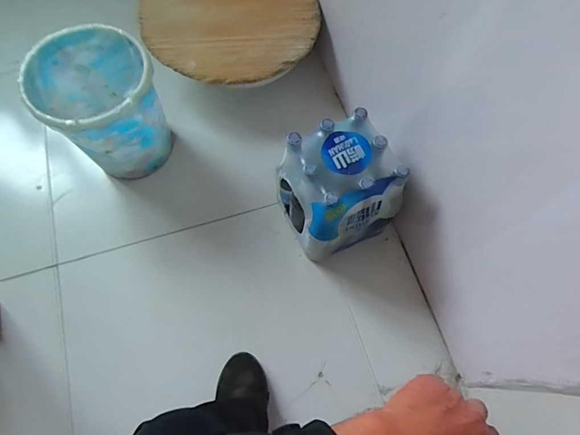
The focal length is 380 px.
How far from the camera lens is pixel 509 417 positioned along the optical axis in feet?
2.35

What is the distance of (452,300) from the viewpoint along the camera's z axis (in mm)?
1025

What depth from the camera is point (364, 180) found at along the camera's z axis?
660 millimetres

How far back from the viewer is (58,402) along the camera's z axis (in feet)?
2.55

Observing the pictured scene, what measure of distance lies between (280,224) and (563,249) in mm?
684

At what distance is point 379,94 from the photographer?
99.9 centimetres

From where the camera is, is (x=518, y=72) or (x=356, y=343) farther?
(x=518, y=72)

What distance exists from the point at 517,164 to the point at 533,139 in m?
0.07

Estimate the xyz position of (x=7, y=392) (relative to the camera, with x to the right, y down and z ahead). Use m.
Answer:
(-0.561, 0.349, 0.753)

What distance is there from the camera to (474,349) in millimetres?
977

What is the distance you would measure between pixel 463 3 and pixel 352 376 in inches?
35.36

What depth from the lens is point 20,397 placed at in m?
0.76

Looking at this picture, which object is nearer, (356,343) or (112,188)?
(356,343)

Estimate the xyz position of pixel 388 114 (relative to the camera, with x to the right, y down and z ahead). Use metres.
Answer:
(0.264, -0.275, 1.017)

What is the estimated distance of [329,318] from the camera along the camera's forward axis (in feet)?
2.79

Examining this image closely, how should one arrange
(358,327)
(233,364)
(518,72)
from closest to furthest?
(233,364) → (358,327) → (518,72)

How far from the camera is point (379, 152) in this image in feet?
2.25

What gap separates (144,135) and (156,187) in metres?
0.23

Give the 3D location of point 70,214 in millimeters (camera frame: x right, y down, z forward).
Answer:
(-544, -6, 945)

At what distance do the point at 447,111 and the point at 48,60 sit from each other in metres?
0.93

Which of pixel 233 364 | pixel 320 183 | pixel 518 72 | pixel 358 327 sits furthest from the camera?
pixel 518 72

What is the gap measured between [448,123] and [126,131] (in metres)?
0.80
